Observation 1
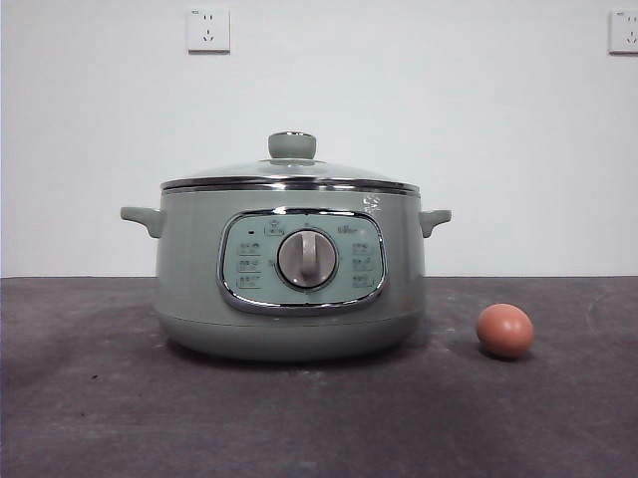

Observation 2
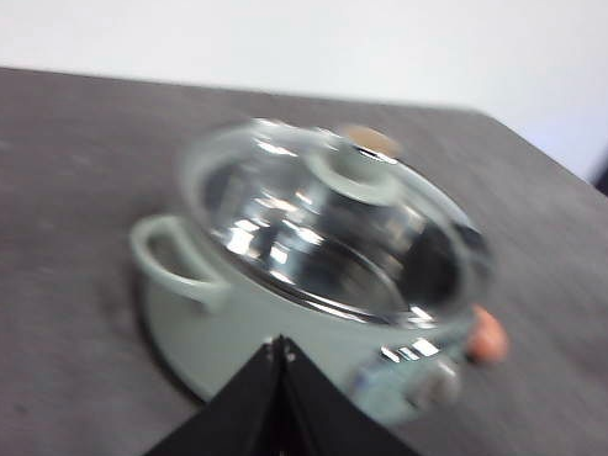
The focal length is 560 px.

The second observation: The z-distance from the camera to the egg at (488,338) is 53 cm.
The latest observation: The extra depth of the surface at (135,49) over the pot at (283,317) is 46 cm.
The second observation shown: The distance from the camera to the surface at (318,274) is 51 cm.
